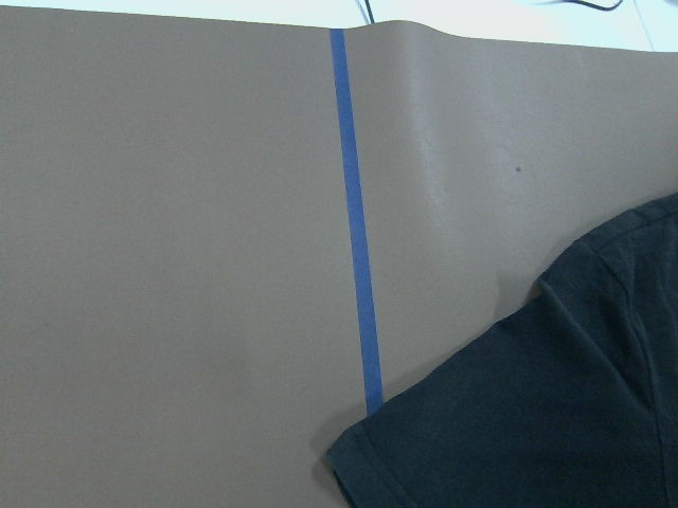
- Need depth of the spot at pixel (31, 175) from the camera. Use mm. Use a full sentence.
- The distance between the lens and the spot at pixel (31, 175) is 286 millimeters.
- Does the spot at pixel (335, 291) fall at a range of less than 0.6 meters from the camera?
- yes
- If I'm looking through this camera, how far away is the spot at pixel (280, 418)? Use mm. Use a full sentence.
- The z-distance from the camera to the spot at pixel (280, 418) is 262 millimeters.
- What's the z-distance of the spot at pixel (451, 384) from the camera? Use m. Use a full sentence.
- The spot at pixel (451, 384) has a depth from the camera of 0.282 meters.
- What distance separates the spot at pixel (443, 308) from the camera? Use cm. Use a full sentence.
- The range from the camera to the spot at pixel (443, 308) is 30.0 centimeters.
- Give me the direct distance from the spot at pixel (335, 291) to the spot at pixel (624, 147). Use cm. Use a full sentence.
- The spot at pixel (335, 291) and the spot at pixel (624, 147) are 25.3 centimeters apart.
